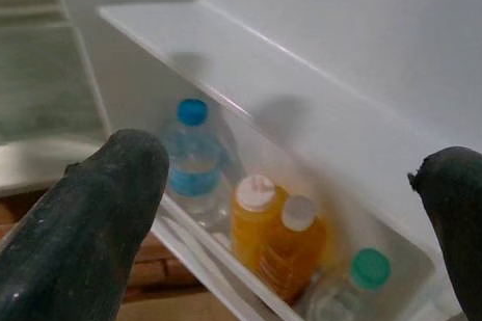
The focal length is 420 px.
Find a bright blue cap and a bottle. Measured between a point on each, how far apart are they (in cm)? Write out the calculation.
Bright blue cap: at (191, 112), depth ~ 40.2 cm
Bottle: at (293, 246), depth ~ 39.6 cm
Difference across the image ~ 16.2 cm
Depth difference = 40.2 - 39.6 = 0.6 cm
Total distance = sqrt(difference across the image**2 + depth difference**2) = sqrt(16.2**2 + 0.6**2) = 16.2 cm
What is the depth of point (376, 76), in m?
0.253
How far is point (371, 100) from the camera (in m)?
0.266
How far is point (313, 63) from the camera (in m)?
0.289
